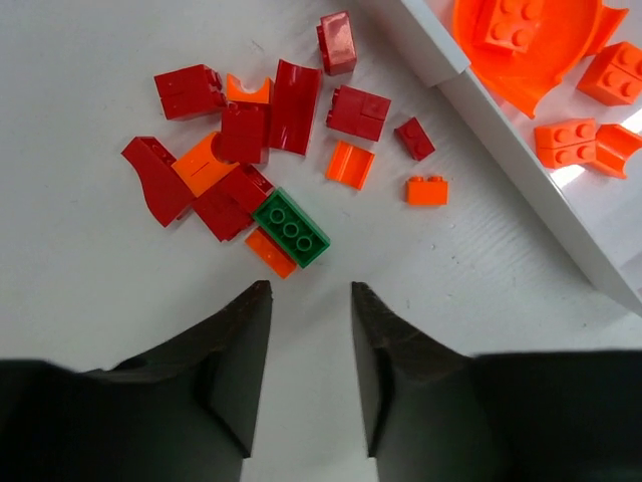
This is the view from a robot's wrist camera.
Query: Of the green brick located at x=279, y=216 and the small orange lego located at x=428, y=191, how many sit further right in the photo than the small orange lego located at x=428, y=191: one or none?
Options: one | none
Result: none
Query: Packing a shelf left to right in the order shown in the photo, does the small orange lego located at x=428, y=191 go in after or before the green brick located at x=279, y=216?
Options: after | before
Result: after
